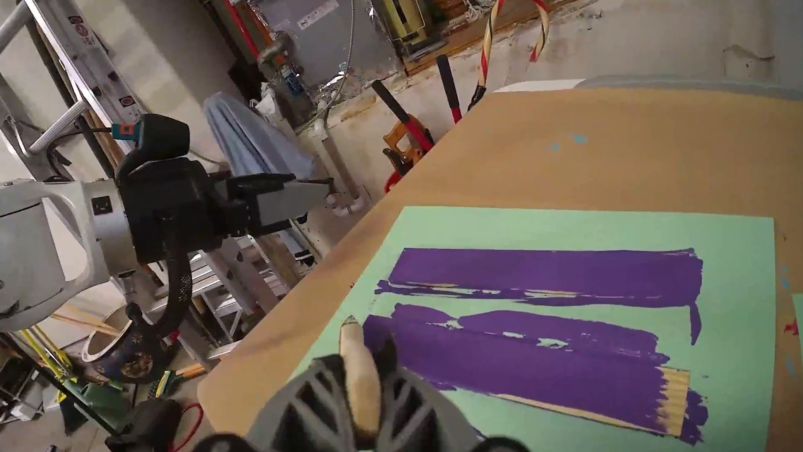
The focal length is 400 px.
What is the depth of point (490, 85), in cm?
127.1
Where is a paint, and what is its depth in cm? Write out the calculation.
Location: (528, 276)
Edges: (403, 250), (697, 297)
Size in pixels = √((697 - 403)² + (297 - 250)²) = 298 px
Physical size ≈ 20.5 cm
Distance = focal length × physical size / size in pixels = 400 × 20.5 / 298 = 27.5 cm
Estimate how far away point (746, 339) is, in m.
0.17
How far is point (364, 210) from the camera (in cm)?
159.0
